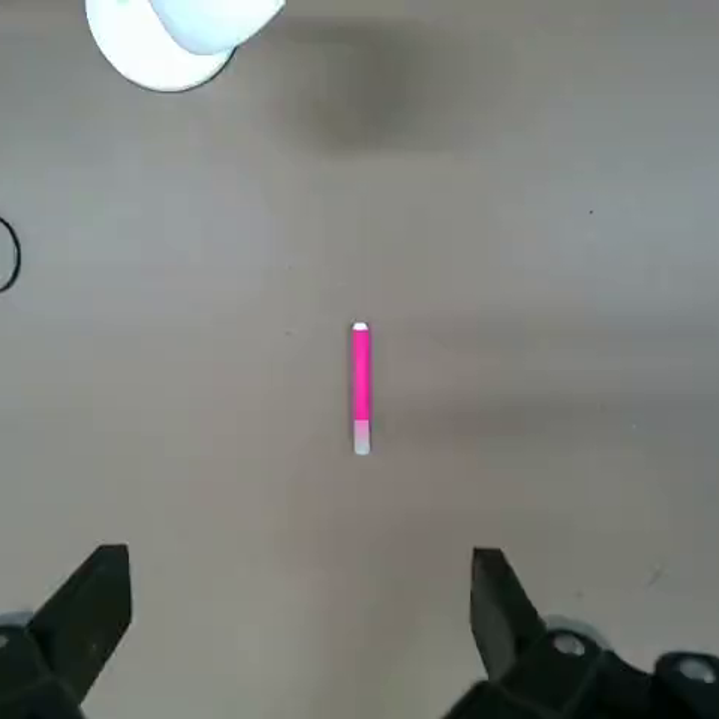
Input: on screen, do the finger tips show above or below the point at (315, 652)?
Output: above
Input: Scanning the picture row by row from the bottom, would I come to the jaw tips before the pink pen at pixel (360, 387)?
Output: yes
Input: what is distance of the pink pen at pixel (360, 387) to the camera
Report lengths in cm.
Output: around 58.3 centimetres
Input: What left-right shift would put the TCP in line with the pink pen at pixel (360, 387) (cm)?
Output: right 2.6 centimetres
